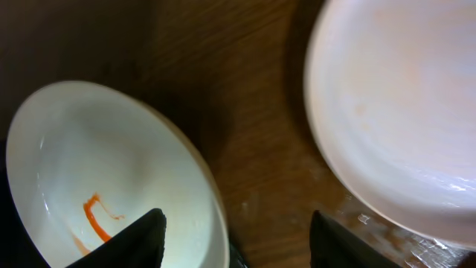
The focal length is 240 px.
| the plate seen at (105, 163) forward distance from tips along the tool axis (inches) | 3.2 |
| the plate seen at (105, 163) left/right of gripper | left |
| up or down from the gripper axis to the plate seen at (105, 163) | down |
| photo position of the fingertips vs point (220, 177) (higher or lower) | lower |
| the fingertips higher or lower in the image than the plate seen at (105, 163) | lower |
